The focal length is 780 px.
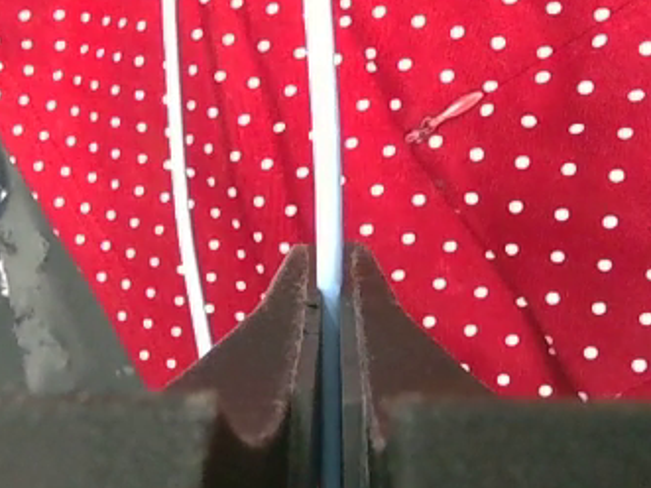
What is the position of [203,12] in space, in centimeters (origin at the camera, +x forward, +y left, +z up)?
(24.5, 4.0, 7.5)

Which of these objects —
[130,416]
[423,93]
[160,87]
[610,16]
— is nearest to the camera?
[130,416]

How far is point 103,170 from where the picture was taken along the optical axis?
0.288 meters

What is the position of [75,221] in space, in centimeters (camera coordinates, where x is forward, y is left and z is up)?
(29.7, 9.5, 0.9)

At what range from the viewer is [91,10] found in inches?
10.90

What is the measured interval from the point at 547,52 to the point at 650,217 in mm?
50

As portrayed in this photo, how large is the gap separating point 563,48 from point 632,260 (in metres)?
0.057

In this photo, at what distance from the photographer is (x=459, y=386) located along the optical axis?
83mm

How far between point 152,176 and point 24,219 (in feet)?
0.220

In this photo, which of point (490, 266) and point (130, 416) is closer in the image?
point (130, 416)

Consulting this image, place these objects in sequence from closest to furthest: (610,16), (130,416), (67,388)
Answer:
(130,416) → (610,16) → (67,388)

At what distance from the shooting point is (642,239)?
0.196 m

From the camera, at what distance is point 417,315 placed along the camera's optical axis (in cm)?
23.2

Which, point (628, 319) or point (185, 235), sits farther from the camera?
point (185, 235)

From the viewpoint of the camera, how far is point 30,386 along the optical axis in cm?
32.0

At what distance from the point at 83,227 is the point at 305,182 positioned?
4.16 inches

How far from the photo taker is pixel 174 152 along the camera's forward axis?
26.6 cm

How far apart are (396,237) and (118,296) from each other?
120 millimetres

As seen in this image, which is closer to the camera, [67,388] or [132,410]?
[132,410]

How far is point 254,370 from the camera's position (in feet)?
0.289

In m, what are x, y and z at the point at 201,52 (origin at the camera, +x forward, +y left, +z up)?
(0.248, 0.040, 0.063)

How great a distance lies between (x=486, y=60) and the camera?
0.202m

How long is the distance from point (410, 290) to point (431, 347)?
136 millimetres
